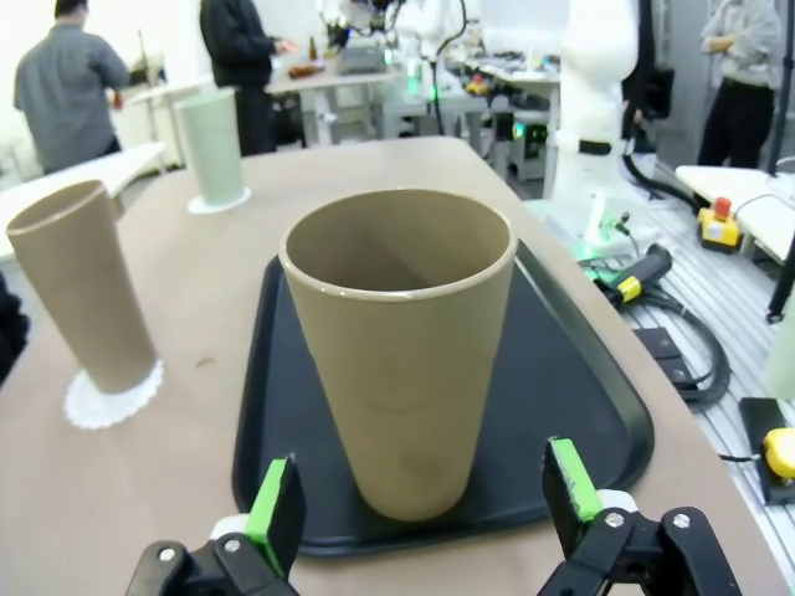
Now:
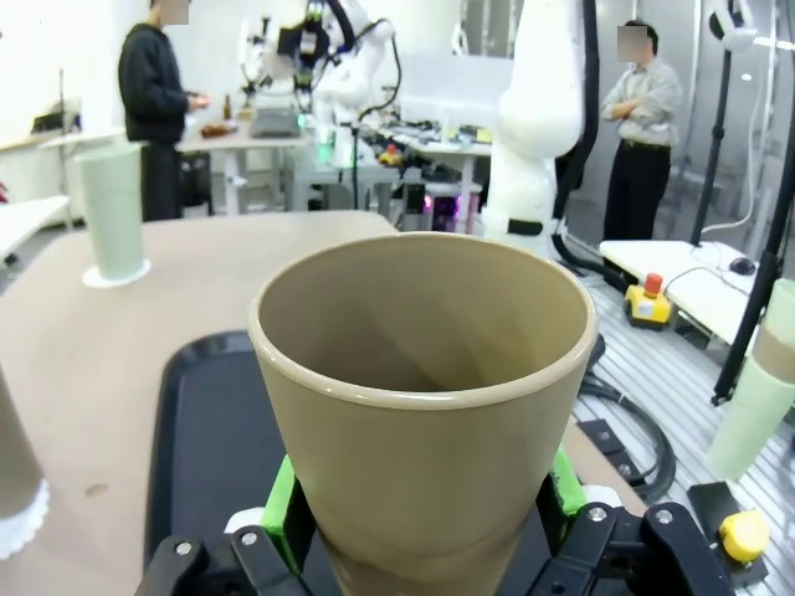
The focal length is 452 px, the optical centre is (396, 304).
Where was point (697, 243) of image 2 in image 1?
[773, 174]
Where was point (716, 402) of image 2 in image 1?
[770, 320]
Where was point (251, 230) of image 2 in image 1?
[341, 159]
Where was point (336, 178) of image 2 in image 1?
[424, 109]
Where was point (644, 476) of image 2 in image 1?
[696, 381]
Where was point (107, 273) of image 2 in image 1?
[211, 201]
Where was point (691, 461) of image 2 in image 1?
[745, 374]
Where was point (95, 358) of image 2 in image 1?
[204, 267]
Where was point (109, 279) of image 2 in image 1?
[213, 206]
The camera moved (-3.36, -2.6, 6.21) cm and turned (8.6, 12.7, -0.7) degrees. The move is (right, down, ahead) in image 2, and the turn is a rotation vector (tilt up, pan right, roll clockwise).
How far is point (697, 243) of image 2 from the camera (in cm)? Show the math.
Same point in image 1: (773, 174)
Lens distortion: too large to triangulate
Depth ≈ 104.9 cm
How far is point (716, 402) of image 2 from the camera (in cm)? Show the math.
Same point in image 1: (770, 320)
Lens distortion: too large to triangulate
Depth ≈ 46.6 cm
